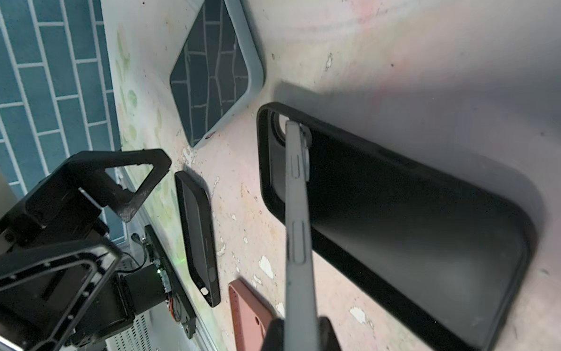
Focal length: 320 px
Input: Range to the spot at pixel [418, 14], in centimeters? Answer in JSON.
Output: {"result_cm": 11.4}
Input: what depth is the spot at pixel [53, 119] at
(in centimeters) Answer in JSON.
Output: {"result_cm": 61.8}
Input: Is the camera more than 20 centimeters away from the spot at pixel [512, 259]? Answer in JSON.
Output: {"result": false}
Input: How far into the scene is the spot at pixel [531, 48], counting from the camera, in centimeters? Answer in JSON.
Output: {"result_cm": 9.0}
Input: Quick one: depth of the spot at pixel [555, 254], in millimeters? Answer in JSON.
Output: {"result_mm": 101}
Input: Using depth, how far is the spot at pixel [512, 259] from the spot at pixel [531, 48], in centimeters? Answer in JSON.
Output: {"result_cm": 6.6}
